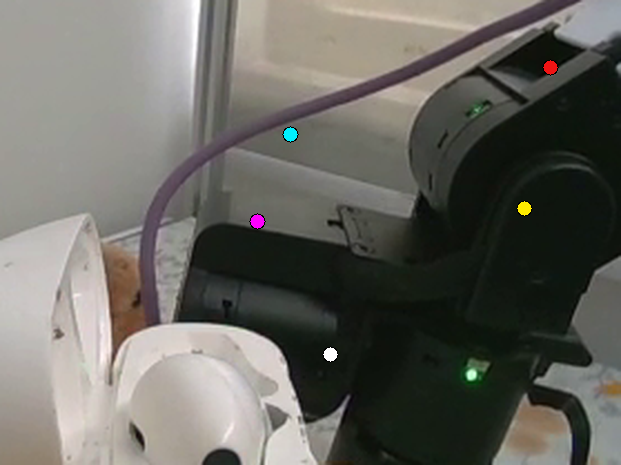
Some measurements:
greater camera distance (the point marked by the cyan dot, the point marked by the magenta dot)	the point marked by the cyan dot
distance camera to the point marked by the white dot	29 cm
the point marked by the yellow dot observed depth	26 cm
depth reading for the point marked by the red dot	30 cm
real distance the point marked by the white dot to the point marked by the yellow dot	8 cm
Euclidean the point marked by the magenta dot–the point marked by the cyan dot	74 cm
